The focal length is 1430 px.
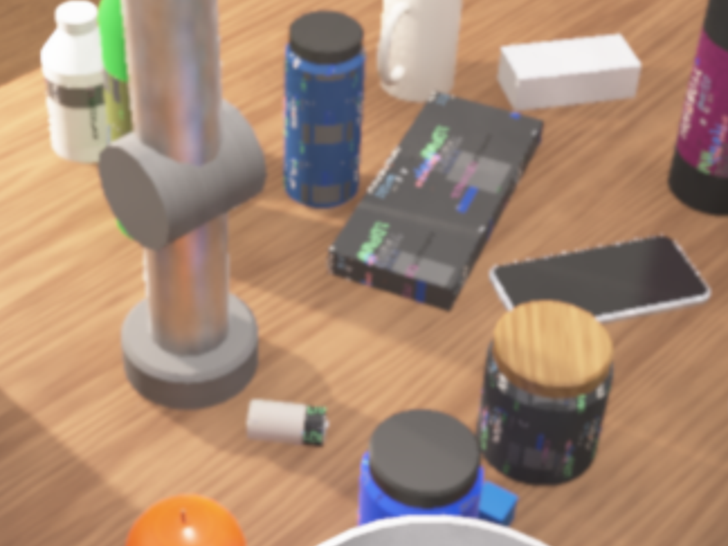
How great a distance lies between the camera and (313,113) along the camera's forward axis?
1.060m

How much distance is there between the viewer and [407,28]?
119.3 centimetres

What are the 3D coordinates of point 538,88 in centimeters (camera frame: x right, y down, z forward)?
(15.0, -15.9, 122.6)

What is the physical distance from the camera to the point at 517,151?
115.5 centimetres

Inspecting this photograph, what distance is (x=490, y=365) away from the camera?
0.902 metres

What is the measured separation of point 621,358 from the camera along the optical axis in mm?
1024

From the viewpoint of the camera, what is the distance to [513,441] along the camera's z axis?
2.979 feet

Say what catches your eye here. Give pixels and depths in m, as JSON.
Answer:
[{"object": "mug", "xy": [421, 23], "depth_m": 1.187}, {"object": "box", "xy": [569, 73], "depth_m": 1.223}]

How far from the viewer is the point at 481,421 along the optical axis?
93.2 cm

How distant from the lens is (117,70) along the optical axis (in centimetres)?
98.7
